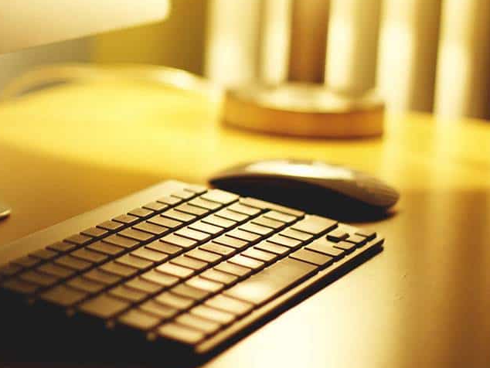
Regardless of distance from the camera, is the keyboard key at pixel x=270, y=281 or the lamp base at pixel x=304, y=111 bigger?
lamp base
What depth does the camera see the wireless keyboard at pixel x=157, y=270 at? (in mm) A rough figure will do. Digits only.
677
Is the wireless mouse at pixel x=311, y=187 nearer to the camera than the lamp base at pixel x=304, y=111, or the other way round?
wireless mouse
